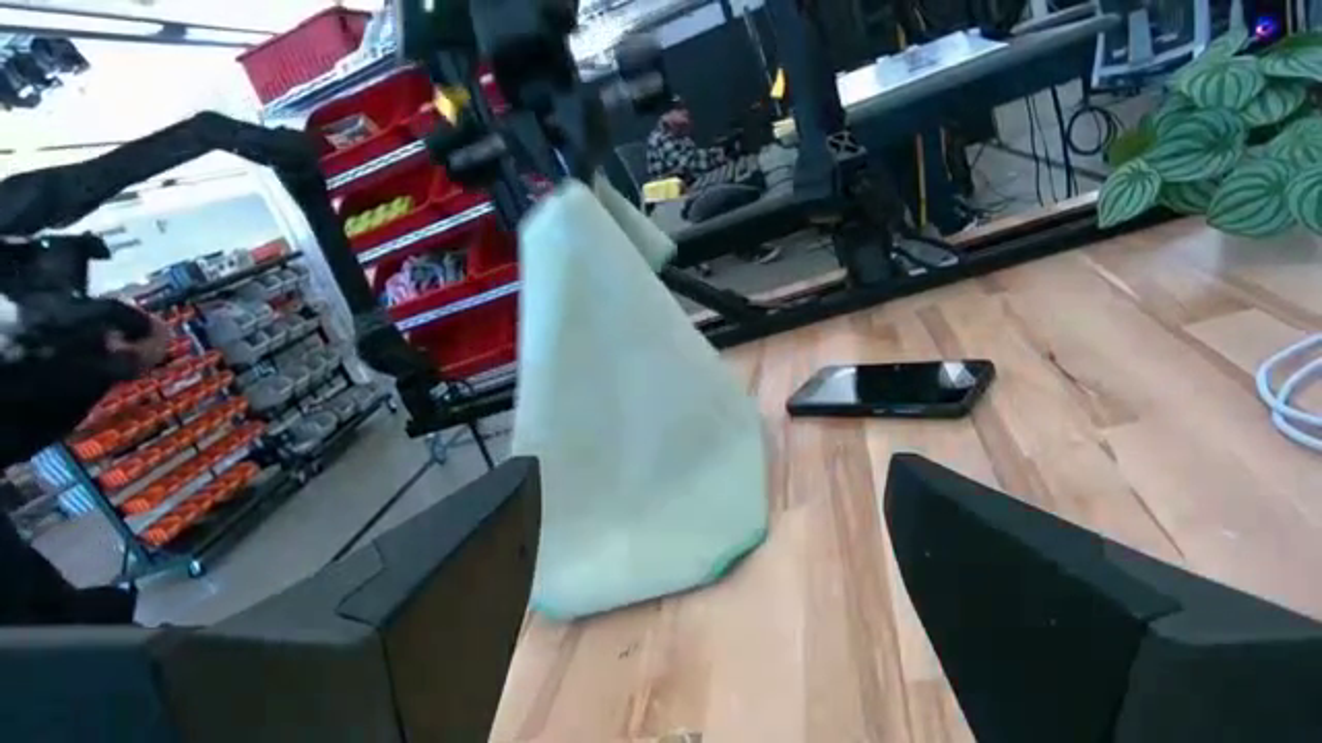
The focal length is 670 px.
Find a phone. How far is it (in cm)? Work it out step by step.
Position in the image: (934, 389)
Opposite edges: (791, 396), (985, 387)
Size in the image = sqrt((985 - 791)**2 + (396 - 387)**2) = 194 px
Physical size ~ 15.2 cm
Distance = focal length * physical size / size in the image = 670 * 15.2 / 194 = 52.5 cm
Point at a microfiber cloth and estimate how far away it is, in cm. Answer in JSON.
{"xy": [635, 411], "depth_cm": 39.8}
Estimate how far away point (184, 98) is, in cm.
339.7
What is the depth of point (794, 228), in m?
1.089
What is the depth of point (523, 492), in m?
0.089
